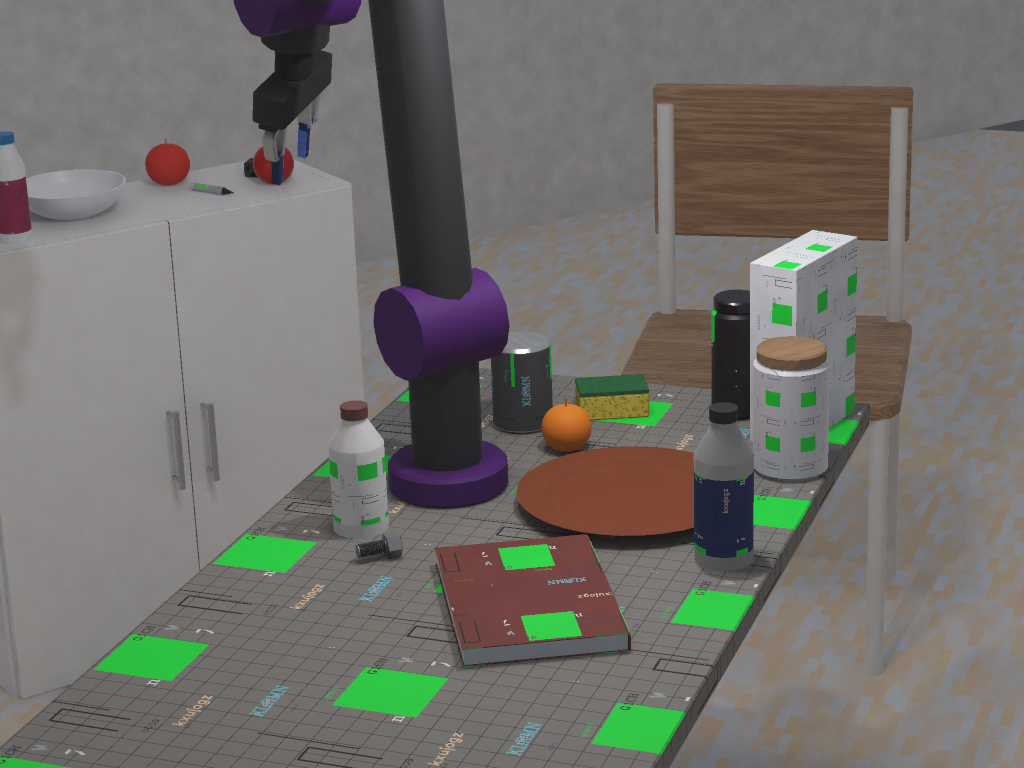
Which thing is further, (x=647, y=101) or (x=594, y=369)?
(x=647, y=101)

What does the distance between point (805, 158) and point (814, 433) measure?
1.217 m

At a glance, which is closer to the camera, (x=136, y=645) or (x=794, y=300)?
(x=136, y=645)

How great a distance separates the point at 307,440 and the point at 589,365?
1.327 meters

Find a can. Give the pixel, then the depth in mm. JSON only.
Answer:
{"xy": [522, 383], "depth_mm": 2754}

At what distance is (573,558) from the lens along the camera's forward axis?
2390 millimetres

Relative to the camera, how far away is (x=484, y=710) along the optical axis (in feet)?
6.972

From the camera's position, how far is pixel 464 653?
2206mm

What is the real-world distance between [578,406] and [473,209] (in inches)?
127.16

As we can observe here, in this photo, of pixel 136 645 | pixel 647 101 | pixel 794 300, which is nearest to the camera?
pixel 136 645

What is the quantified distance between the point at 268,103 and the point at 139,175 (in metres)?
2.785

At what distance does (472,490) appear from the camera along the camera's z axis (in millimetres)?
2569

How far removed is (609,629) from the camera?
87.83 inches

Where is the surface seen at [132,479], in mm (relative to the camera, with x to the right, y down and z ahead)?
(-601, 151, 3606)

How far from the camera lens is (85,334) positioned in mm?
3492

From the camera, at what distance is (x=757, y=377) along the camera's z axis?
102.01 inches

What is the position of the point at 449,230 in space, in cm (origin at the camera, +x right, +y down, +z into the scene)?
(-6.9, -16.9, 250.5)

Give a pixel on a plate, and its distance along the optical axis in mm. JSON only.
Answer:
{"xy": [613, 491], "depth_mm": 2594}

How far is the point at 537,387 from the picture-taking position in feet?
9.060
